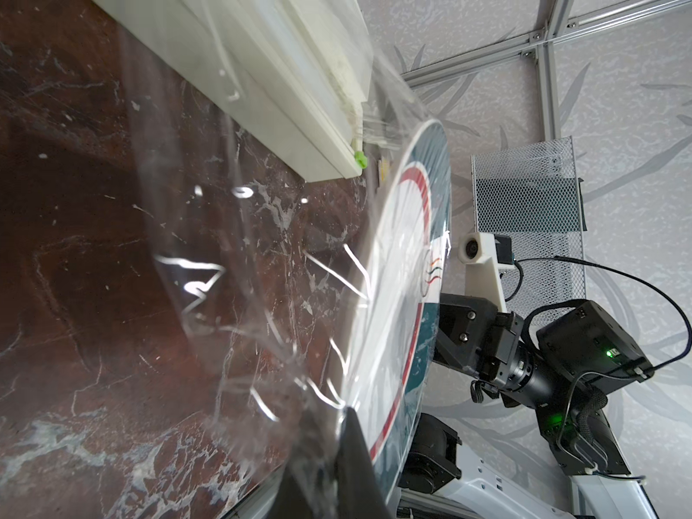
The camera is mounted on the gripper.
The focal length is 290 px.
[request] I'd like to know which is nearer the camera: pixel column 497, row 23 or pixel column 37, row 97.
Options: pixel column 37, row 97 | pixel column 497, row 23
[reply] pixel column 37, row 97
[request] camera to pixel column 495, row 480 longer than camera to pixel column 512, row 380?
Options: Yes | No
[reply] Yes
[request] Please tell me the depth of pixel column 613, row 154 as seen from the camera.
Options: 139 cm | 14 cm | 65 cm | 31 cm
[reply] 65 cm
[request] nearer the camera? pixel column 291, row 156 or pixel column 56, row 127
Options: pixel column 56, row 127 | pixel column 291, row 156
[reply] pixel column 56, row 127
